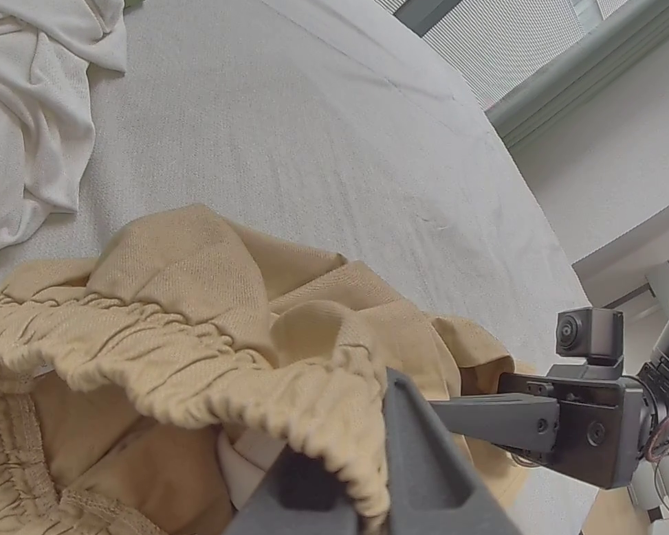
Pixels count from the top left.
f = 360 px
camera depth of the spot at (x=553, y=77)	136 centimetres
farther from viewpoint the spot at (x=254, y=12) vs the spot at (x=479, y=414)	the spot at (x=254, y=12)
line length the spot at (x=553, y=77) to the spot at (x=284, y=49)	162 centimetres
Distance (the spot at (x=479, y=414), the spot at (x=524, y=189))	110 centimetres
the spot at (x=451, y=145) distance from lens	66 centimetres
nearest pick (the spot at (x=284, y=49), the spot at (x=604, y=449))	the spot at (x=604, y=449)
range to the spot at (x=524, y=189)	106 centimetres
